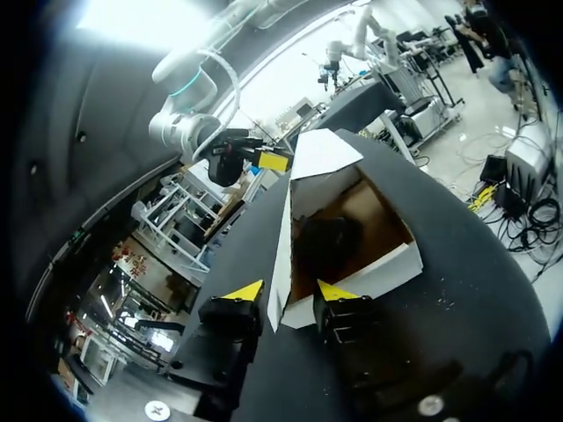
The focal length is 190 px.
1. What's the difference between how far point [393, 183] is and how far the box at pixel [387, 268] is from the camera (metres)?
0.10 metres
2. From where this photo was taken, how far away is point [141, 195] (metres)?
3.34 metres
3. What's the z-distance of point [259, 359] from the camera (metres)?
0.18 metres
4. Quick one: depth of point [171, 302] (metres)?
2.76 metres
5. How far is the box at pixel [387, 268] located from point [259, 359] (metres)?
0.19 metres
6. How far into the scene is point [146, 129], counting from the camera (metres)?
2.73 metres
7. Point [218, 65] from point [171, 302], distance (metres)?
5.20 metres
